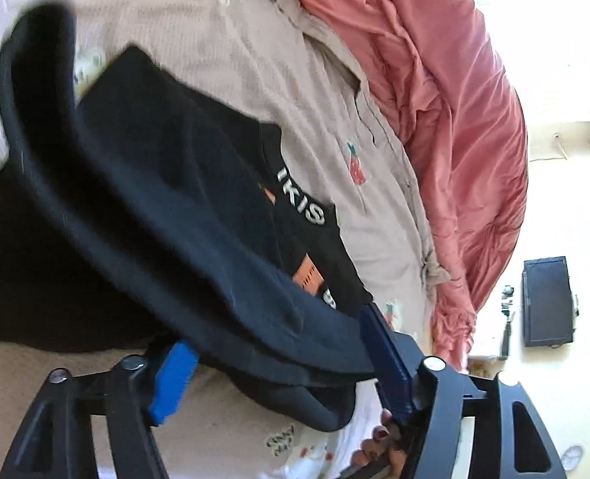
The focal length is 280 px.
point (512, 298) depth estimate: 175.7 cm
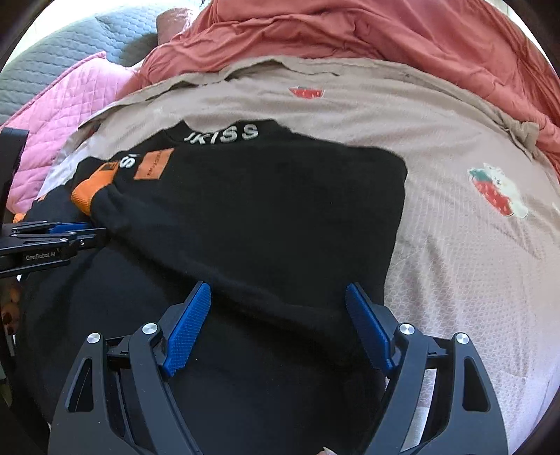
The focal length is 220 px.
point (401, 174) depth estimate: 14.4 cm
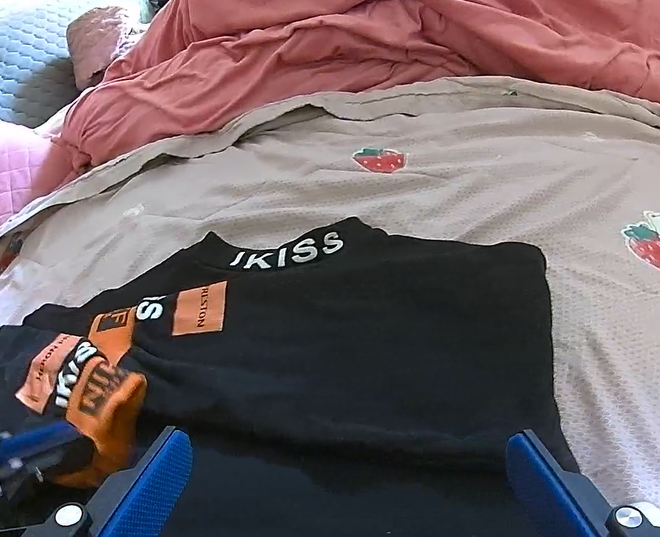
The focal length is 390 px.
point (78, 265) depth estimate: 40.2 cm
